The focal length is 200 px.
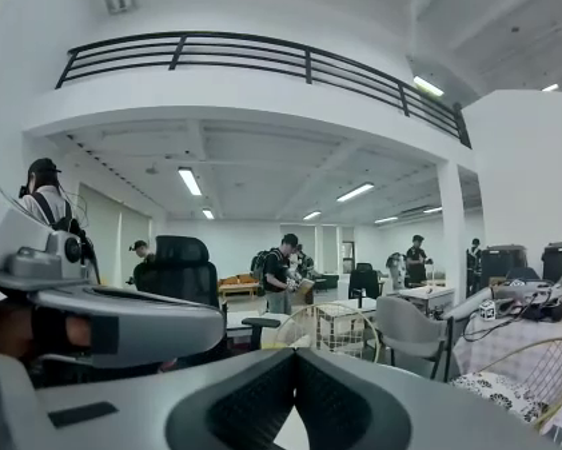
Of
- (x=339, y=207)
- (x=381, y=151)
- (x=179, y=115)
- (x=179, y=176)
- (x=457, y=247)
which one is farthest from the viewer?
(x=339, y=207)

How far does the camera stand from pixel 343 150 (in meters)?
2.70

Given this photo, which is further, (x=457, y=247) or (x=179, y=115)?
(x=457, y=247)

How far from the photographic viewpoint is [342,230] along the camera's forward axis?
543.1cm

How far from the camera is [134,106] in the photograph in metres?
1.55

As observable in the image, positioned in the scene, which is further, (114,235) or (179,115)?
(114,235)

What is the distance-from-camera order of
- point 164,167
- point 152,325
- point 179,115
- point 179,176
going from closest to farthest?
point 152,325, point 179,115, point 164,167, point 179,176

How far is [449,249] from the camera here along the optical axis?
7.721 feet

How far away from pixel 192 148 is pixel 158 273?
2.45 m

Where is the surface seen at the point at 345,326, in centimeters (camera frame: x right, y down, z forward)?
(65.2, 103.8, 183.4)

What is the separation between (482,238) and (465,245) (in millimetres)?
2957

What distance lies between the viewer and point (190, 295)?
1032 millimetres

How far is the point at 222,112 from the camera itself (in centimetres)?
181.7

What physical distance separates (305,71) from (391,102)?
4.464 ft

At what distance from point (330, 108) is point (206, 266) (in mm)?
1945

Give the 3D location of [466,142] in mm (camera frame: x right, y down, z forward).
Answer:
(3431, -1701, 2836)

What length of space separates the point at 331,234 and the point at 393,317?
4.63 metres

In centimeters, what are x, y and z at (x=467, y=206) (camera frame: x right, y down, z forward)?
(504.4, -67.2, 421.7)

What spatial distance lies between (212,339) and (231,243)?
18.898 ft

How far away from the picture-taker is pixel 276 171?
3.77 metres

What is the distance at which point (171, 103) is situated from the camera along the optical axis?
5.349ft

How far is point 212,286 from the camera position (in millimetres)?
1179

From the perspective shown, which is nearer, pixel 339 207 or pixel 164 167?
pixel 164 167
